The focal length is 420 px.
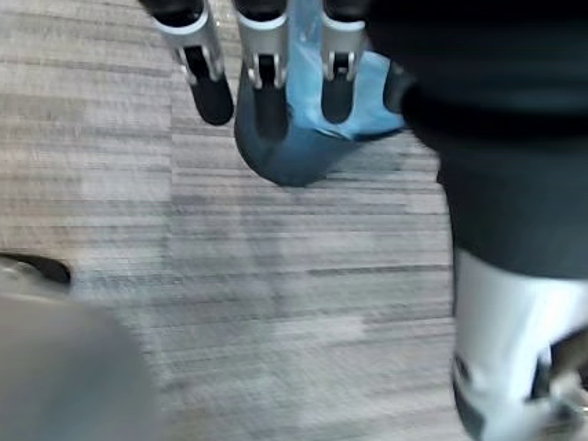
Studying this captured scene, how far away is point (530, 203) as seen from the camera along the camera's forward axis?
52 millimetres

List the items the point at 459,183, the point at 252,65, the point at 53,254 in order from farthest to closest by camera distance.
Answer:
1. the point at 53,254
2. the point at 252,65
3. the point at 459,183

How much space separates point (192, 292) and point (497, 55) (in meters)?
0.558

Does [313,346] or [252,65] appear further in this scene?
[313,346]

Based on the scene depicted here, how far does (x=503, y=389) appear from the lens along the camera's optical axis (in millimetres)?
70

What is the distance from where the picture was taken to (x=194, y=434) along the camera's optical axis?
548mm

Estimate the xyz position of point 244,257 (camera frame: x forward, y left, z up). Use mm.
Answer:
(595, 68, -51)

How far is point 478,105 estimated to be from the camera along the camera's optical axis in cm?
5.2

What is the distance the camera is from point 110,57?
1.938 ft

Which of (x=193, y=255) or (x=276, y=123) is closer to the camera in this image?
(x=276, y=123)

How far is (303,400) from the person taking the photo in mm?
590

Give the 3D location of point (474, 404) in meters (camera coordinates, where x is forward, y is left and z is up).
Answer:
(0.077, -0.033, -0.034)

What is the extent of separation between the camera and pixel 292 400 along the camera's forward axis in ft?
1.921

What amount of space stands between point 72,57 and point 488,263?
65.4 centimetres

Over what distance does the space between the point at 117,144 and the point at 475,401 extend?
58.1 cm

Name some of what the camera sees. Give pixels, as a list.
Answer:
- blue bin [309, 131]

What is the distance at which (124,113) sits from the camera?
58.1 centimetres

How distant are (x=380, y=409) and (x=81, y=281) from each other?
17.56 inches
